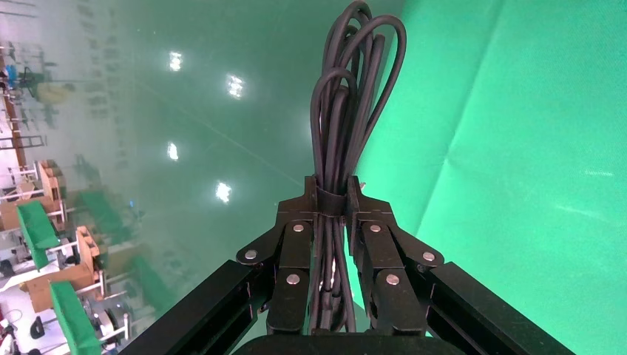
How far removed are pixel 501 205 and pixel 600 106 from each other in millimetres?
130

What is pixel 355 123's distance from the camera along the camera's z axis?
0.150 meters

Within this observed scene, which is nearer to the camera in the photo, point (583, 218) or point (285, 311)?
point (285, 311)

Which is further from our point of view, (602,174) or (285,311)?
(602,174)

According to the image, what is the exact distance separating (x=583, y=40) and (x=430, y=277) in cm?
31.5

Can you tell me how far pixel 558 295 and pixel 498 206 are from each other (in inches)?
4.40

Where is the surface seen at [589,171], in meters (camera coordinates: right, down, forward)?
(0.264, -0.010, 0.305)

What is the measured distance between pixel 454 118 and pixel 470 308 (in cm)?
32.3

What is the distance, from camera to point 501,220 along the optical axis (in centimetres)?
36.8

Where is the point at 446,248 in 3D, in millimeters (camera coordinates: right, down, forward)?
(173, 88, 420)

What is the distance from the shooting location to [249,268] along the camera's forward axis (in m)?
0.102

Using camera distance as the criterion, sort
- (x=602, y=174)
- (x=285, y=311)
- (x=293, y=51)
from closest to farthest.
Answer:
(x=285, y=311) < (x=602, y=174) < (x=293, y=51)

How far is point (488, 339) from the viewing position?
8.2cm

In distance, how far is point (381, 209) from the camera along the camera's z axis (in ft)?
0.458

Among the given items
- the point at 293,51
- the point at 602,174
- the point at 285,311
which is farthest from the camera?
the point at 293,51

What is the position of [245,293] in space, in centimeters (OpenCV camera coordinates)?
(-2.1, 3.5, 9.9)

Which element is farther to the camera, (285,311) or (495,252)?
(495,252)

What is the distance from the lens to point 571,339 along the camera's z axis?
0.347 metres

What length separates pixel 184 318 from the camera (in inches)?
3.20

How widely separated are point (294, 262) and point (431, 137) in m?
0.331

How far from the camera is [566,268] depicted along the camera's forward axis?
0.337 metres

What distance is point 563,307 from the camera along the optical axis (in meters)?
0.345

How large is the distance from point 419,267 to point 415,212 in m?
0.345
